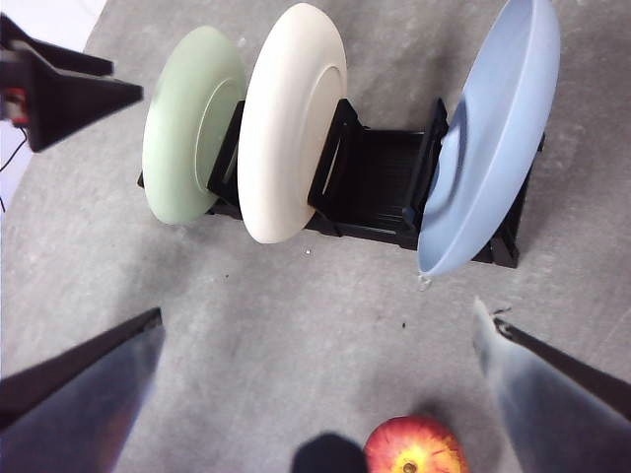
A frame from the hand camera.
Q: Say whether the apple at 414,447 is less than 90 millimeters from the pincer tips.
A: No
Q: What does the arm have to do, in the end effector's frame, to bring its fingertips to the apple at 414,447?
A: Right 61 millimeters; down 166 millimeters; forward 109 millimeters
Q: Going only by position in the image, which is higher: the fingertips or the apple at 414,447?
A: The fingertips
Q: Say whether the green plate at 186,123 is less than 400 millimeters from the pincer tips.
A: Yes
